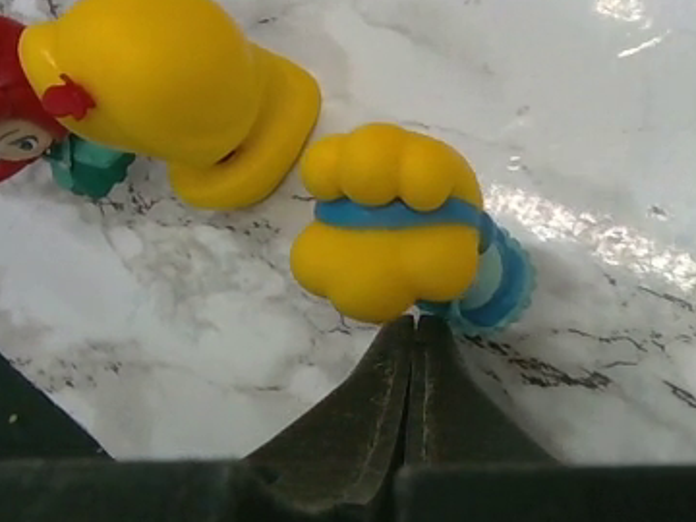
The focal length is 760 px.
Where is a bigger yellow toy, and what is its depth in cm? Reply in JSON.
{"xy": [145, 70], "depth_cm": 13.9}
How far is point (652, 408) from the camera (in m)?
0.13
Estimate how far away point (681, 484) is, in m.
0.03
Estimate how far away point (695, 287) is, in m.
0.14
